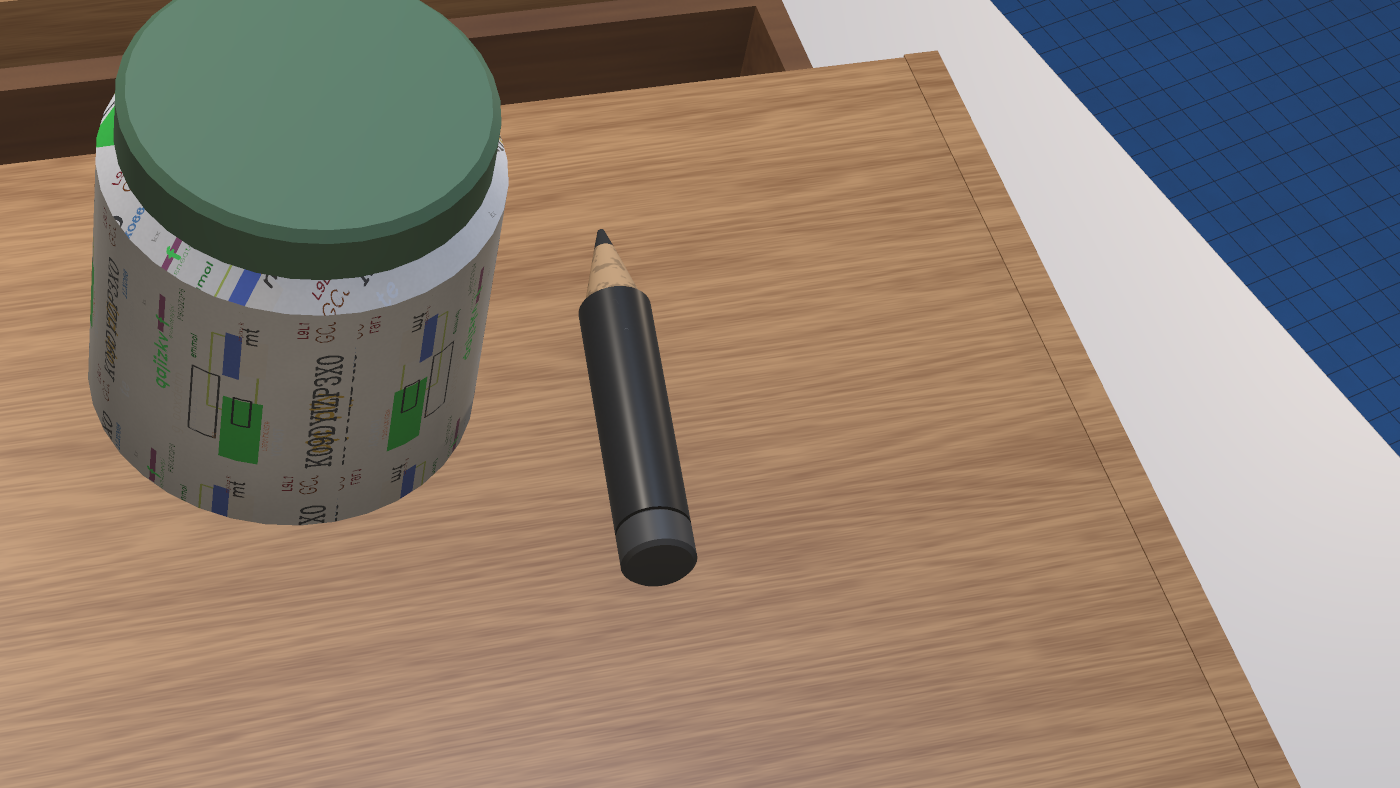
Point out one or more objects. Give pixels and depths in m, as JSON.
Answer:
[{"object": "marker", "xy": [634, 425], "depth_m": 0.799}]

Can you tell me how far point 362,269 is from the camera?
2.378ft

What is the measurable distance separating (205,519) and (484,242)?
9.6 cm

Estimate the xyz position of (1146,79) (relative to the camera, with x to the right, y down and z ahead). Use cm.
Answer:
(31.4, -22.1, 248.3)

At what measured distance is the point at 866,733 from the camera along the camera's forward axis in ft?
2.54

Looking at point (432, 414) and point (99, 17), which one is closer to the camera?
point (432, 414)

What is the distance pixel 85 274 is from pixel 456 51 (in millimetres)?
124

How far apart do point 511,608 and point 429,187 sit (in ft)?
0.35

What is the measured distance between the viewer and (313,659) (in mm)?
765

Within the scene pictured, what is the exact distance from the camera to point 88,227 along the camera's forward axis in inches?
32.89

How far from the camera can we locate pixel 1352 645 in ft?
4.54

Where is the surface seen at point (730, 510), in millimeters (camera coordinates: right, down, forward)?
(7, 27, 810)

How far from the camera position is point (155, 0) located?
2.996ft

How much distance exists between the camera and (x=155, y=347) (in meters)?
0.75

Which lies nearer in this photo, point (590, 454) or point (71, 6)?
point (590, 454)

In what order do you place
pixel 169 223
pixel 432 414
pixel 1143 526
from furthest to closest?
pixel 1143 526
pixel 432 414
pixel 169 223

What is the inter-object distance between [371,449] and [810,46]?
0.82m

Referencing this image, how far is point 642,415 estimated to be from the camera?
2.629 ft
